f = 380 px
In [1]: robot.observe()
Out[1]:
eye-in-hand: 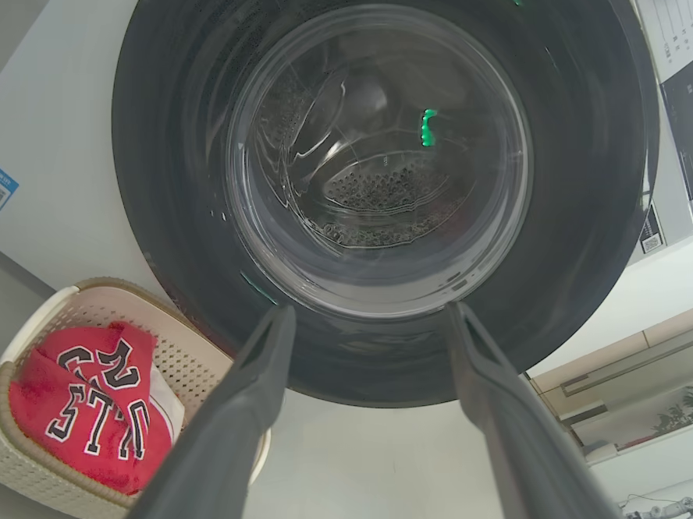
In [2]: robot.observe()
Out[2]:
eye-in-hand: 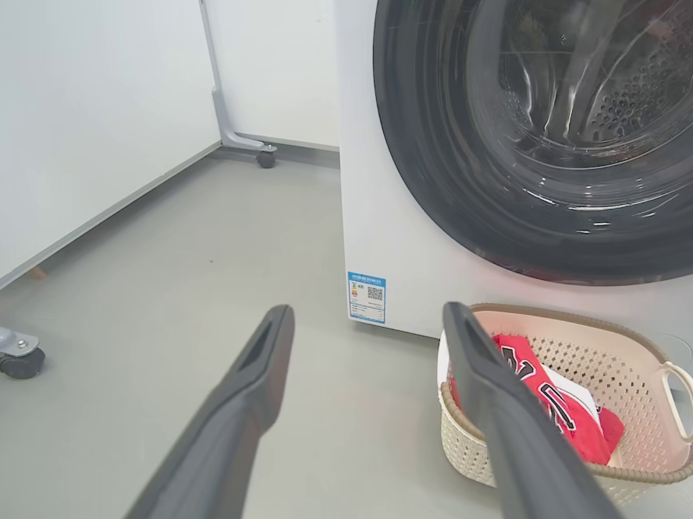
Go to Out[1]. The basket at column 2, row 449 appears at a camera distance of 29.2 centimeters.
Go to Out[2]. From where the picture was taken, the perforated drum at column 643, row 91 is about 36.2 centimeters away.
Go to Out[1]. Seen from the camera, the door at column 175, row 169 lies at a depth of 36.2 centimeters.
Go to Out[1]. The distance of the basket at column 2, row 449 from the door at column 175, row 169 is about 25.7 centimeters.
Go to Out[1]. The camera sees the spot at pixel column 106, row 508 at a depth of 32.7 centimeters.
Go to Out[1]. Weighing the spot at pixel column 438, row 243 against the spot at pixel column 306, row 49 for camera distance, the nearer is the spot at pixel column 306, row 49.
